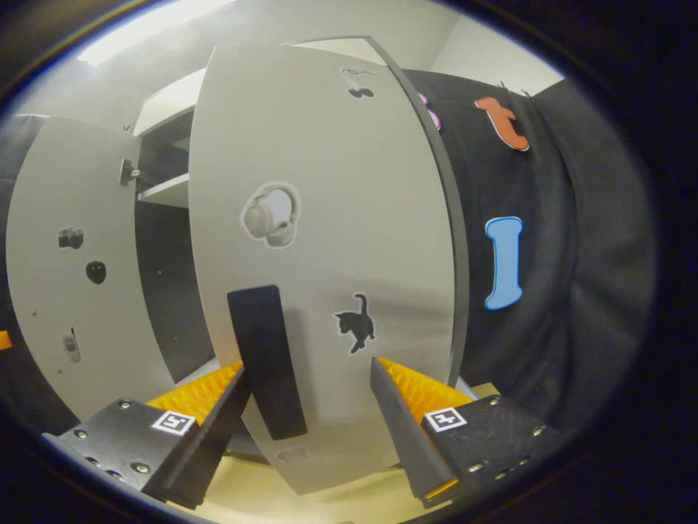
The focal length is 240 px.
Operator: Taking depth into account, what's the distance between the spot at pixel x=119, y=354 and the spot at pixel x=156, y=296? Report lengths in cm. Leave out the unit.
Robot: 16.3
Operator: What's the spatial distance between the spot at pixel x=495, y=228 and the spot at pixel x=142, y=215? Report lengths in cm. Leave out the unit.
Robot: 86.3
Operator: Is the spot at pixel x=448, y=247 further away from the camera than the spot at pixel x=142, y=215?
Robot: No
